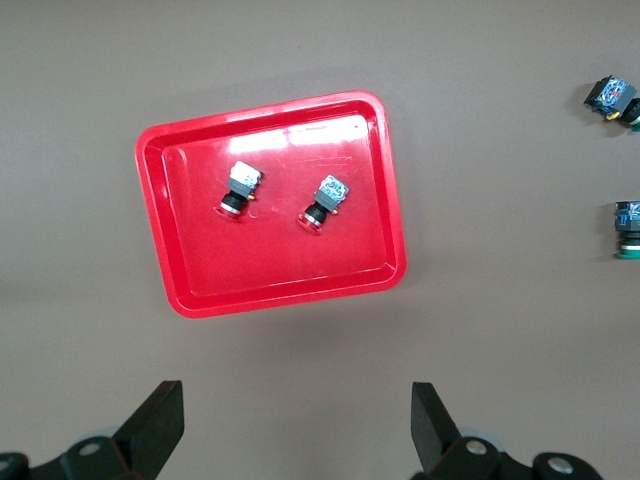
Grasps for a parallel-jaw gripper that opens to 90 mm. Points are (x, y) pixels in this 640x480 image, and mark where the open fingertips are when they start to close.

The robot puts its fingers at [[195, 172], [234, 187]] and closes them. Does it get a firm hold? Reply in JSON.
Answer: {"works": false, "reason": "finger_hits_object"}

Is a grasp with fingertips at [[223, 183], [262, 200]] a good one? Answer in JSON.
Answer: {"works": true}

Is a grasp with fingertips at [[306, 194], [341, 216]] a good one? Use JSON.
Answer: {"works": true}

